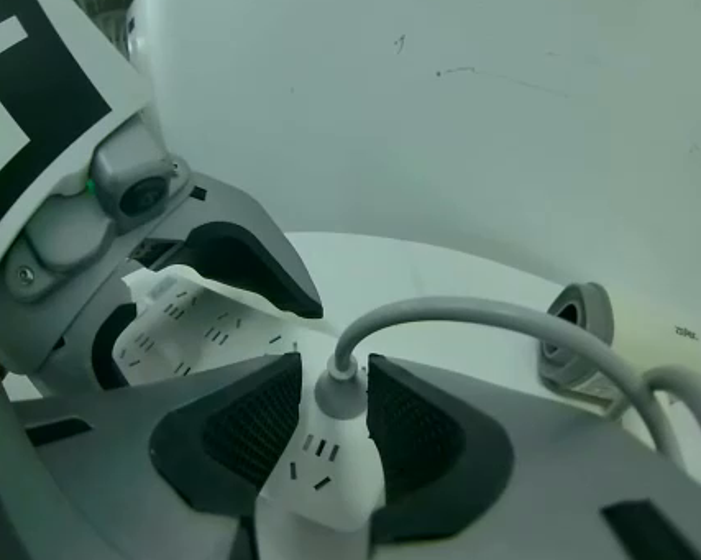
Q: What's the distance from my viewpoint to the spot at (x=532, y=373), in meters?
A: 0.16 m
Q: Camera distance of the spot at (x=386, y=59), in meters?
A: 0.23 m
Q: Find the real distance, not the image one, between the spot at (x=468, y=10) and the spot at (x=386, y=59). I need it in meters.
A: 0.12 m
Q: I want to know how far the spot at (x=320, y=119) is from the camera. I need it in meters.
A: 0.36 m
